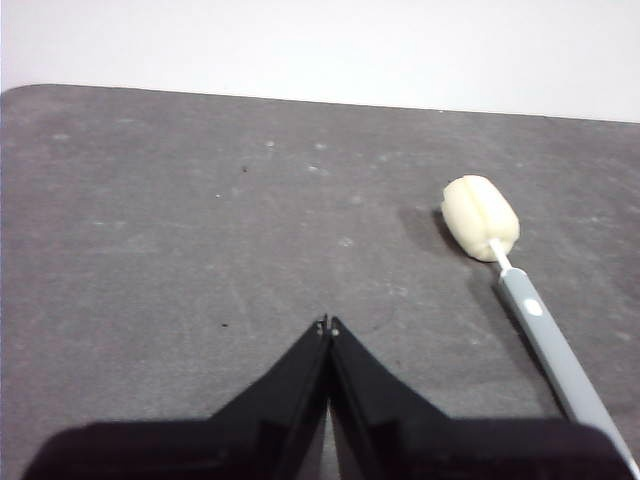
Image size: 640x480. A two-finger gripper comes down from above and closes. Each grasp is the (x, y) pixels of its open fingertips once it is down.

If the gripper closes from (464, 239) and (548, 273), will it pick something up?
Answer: No

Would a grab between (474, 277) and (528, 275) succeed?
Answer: Yes

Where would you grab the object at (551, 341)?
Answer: [[466, 274], [530, 269]]

